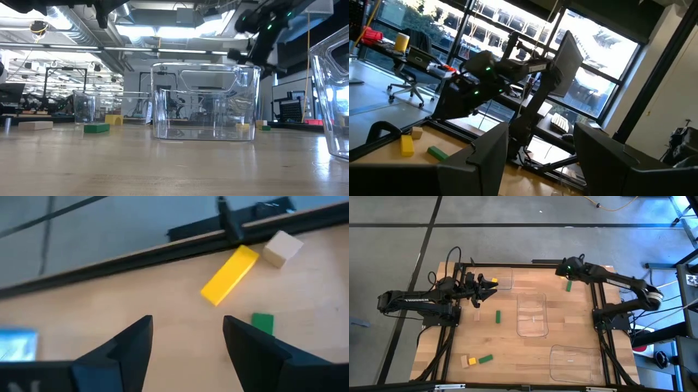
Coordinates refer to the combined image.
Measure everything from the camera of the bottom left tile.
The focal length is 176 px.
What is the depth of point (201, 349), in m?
0.237
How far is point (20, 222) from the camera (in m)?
1.956
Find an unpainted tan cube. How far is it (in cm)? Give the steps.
Pixel: (283, 248)
Opposite edges: (270, 239), (291, 257)
Apparent size = √((291 − 270)² + (257 − 239)²) = 28 px
Actual size ≈ 3.3 cm
Distance from the camera = focal length × actual size ÷ apparent size = 176 × 3.3 ÷ 28 = 20.7 cm
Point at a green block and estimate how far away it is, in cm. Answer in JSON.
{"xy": [263, 325], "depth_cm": 20.7}
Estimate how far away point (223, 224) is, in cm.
24.7
